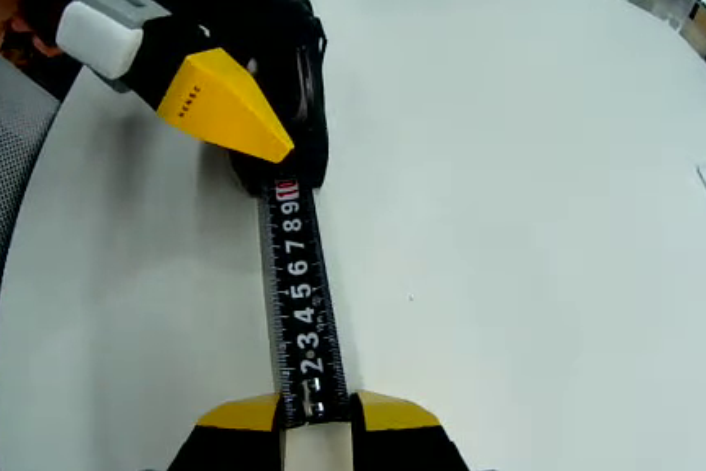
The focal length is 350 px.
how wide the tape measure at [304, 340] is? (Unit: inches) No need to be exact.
1 inch
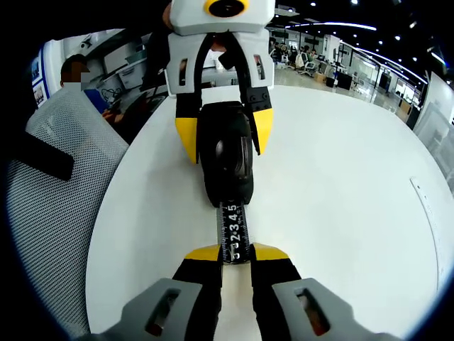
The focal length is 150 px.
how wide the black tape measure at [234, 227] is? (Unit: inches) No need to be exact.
1 inch
